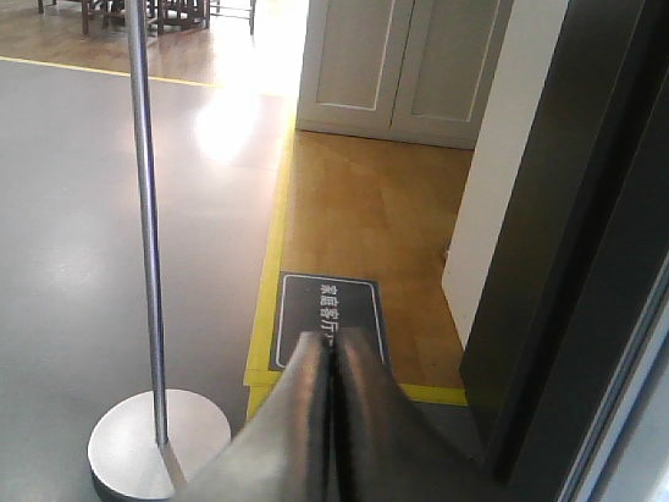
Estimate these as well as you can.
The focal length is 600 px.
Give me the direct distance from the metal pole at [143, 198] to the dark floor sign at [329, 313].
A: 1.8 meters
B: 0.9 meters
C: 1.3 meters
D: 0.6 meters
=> B: 0.9 meters
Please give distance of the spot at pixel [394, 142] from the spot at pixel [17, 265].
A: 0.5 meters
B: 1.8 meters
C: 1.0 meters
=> B: 1.8 meters
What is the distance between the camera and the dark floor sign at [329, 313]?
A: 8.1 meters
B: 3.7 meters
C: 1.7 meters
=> C: 1.7 meters
